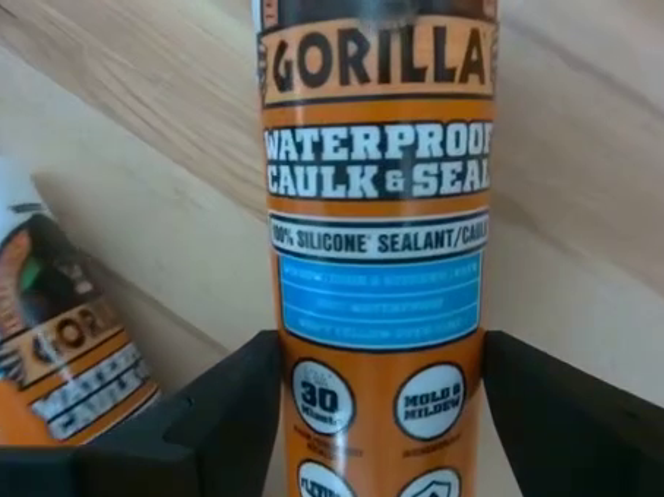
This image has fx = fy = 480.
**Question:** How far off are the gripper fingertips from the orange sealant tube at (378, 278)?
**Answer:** 1.2 in

